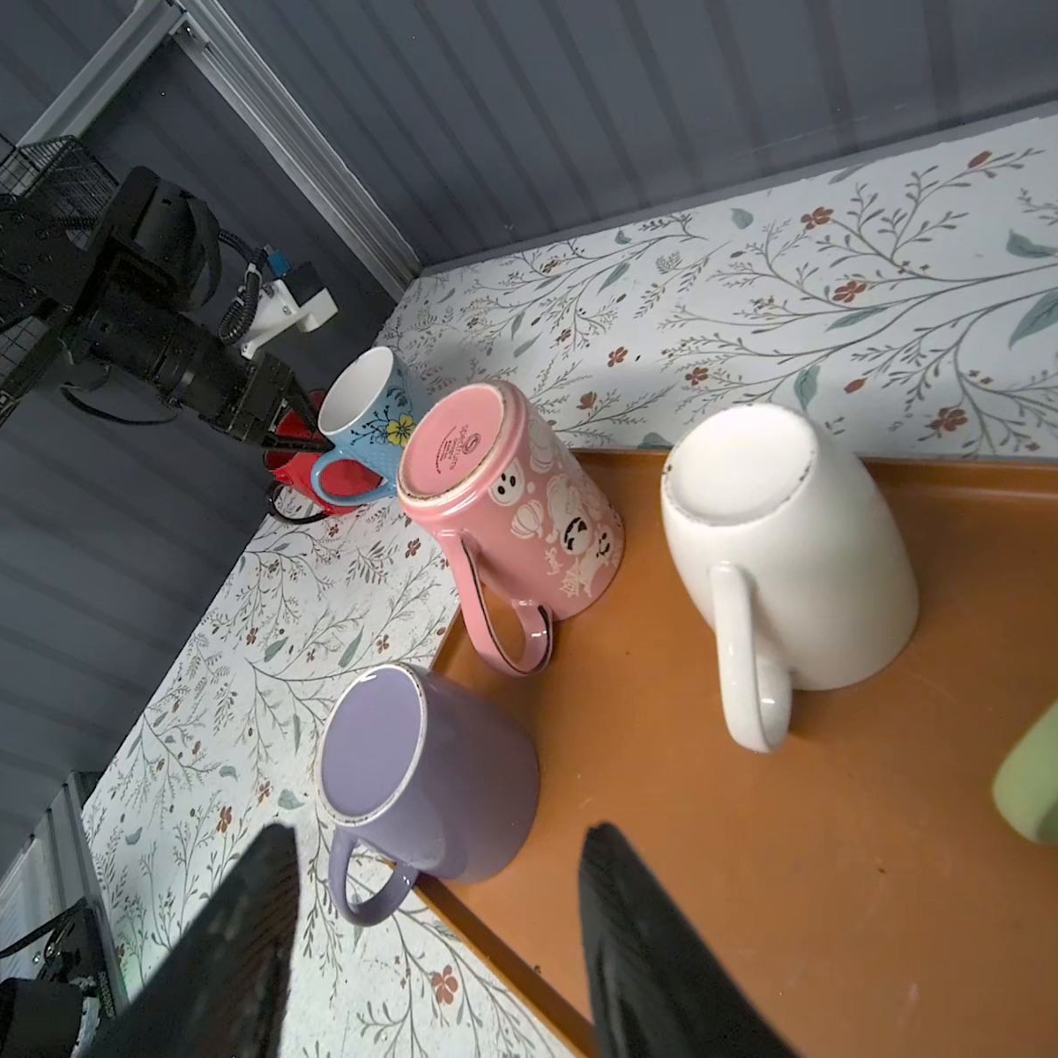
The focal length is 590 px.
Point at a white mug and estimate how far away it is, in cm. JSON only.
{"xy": [778, 519], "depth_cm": 19.5}
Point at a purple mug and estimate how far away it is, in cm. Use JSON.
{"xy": [426, 765], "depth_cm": 26.1}
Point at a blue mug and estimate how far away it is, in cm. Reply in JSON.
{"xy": [373, 409], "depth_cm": 43.4}
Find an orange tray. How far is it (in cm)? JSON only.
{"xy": [902, 931], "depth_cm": 19.9}
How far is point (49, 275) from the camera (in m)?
0.362
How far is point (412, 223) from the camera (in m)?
0.768
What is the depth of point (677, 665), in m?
0.297
